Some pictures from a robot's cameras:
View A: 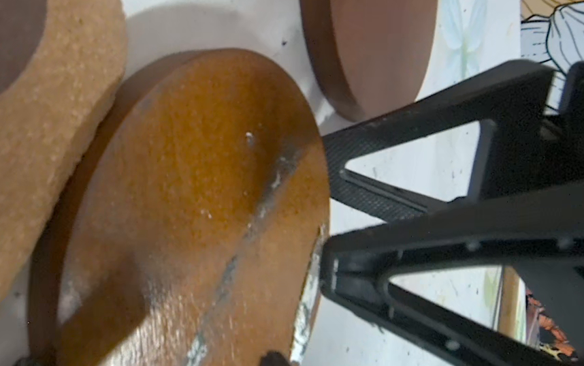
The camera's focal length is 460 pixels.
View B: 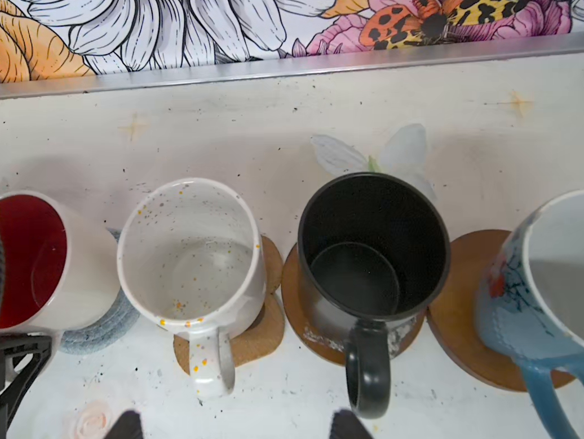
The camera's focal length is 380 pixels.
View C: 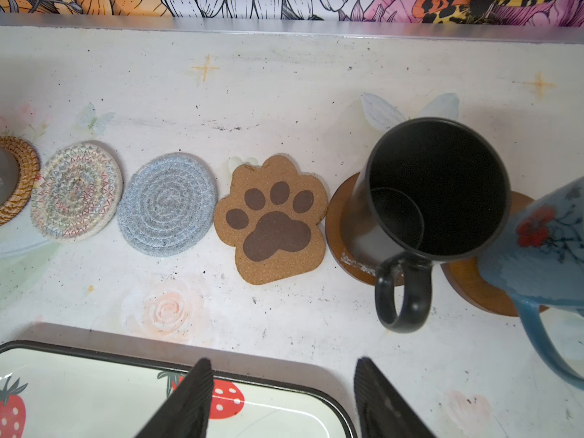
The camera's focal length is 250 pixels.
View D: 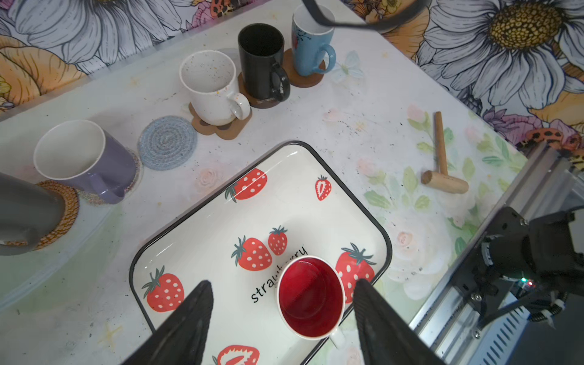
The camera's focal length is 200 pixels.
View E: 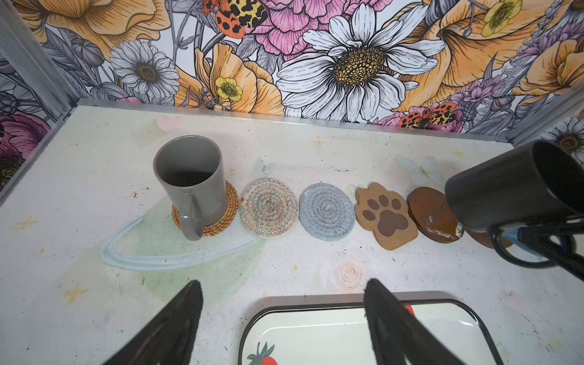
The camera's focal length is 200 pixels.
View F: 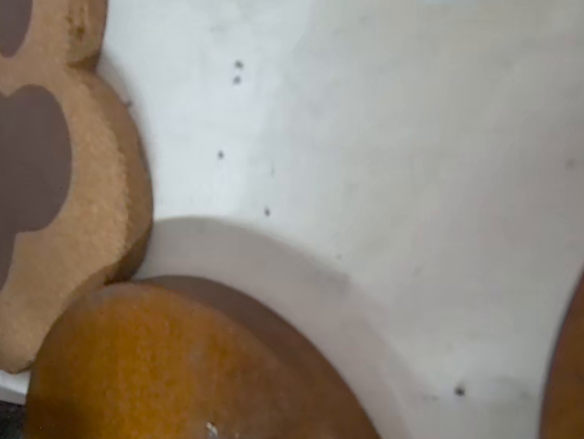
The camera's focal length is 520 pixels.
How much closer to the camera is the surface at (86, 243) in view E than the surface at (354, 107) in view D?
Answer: 16.3 cm.
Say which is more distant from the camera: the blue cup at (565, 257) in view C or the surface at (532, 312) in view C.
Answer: The surface at (532, 312) in view C.
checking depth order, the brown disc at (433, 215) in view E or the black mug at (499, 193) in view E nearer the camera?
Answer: The black mug.
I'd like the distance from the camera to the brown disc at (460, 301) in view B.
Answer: 30.3 cm.
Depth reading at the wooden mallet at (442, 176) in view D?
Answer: 38.6 cm.
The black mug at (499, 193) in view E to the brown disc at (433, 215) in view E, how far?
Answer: 18.9 cm.
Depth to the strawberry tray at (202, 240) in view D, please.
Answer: 33.5 cm.
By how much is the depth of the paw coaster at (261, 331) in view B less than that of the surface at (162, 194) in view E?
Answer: 5.8 cm.
